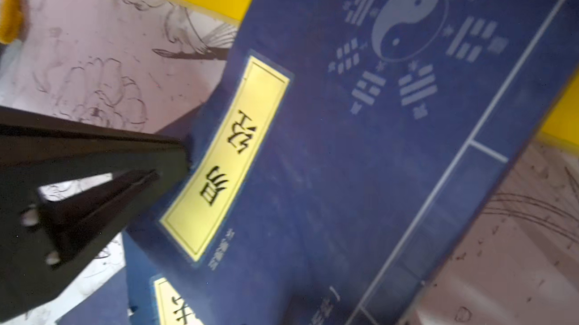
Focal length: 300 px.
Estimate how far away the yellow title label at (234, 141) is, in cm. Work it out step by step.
True span ≈ 9.2 cm
Edges: (179, 243), (274, 69)
Span in pixels = √((274 - 179)² + (243 - 69)²) = 198 px
Depth = focal length · true span / span in pixels = 300 · 9.2 / 198 = 13.9 cm
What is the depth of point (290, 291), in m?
0.116
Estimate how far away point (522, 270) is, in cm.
12.1
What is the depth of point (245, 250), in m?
0.132
